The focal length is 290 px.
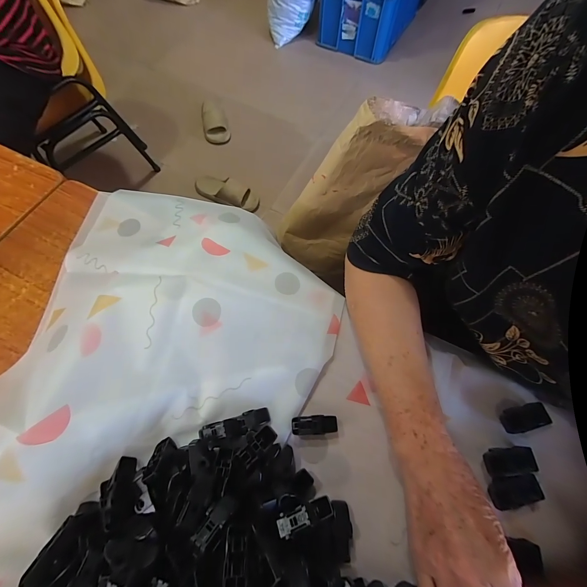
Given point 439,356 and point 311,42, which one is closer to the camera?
point 439,356

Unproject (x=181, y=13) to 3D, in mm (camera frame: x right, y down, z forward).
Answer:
(-639, -1601, 1647)

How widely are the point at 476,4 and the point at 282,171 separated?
4.752ft

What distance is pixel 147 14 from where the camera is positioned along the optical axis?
161.6cm

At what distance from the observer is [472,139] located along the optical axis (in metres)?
0.21

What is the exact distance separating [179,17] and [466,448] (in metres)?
2.35

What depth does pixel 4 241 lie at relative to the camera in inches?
15.57

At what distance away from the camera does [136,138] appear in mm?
1044

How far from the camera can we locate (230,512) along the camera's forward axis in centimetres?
23.8

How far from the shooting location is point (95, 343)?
0.948 ft

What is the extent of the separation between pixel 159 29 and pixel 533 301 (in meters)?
2.23

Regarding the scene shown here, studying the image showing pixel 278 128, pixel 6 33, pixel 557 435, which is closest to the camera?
pixel 557 435

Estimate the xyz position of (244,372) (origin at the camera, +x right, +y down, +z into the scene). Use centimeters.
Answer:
(-5.4, 8.7, 31.6)

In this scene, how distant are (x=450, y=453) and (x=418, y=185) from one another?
0.801 feet

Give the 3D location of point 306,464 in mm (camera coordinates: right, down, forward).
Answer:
(13, 178, 300)

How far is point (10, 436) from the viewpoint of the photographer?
0.796 feet

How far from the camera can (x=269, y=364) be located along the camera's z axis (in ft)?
1.05

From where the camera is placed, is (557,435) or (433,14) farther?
(433,14)

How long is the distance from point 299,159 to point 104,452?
1344 millimetres

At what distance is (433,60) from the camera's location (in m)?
1.42

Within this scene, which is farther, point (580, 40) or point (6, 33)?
point (6, 33)

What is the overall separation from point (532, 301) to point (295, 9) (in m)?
1.80

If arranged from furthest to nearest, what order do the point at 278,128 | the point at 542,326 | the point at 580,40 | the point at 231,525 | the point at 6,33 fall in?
the point at 278,128 → the point at 6,33 → the point at 542,326 → the point at 231,525 → the point at 580,40
